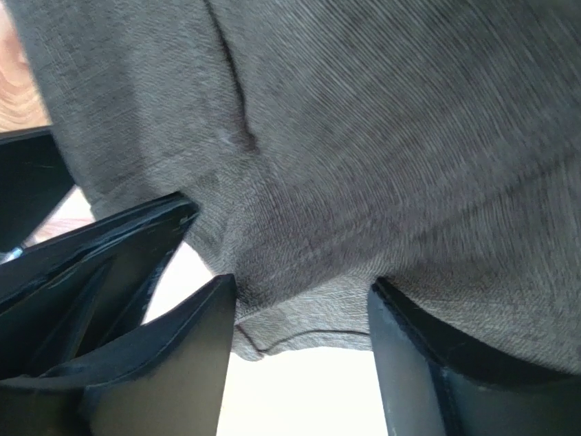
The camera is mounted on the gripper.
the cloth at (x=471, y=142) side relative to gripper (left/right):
right
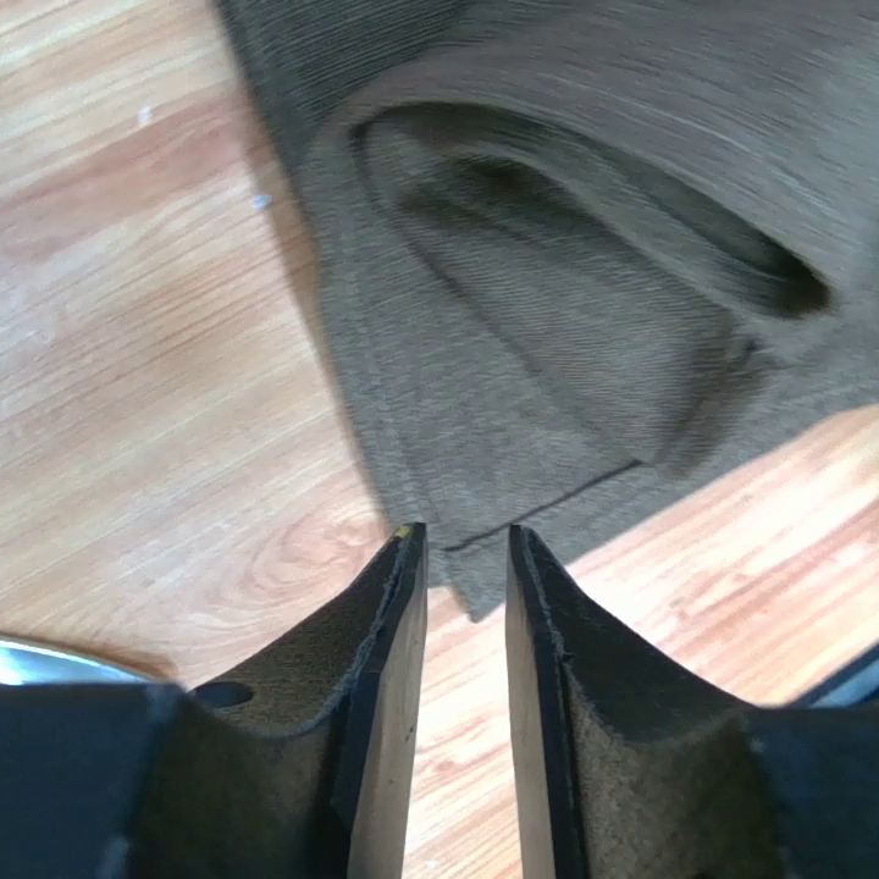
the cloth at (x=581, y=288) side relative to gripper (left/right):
right
